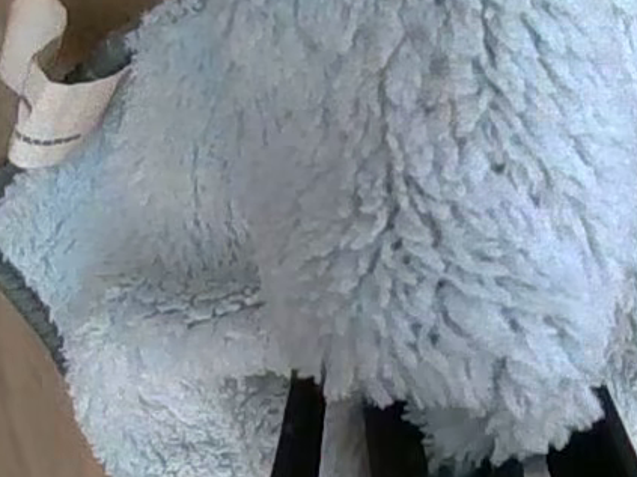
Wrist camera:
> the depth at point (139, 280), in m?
0.133 metres
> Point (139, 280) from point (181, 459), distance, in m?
0.026 metres
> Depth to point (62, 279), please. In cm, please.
14.5 centimetres
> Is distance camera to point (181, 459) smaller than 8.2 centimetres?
Nope
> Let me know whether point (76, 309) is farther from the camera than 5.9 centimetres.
Yep
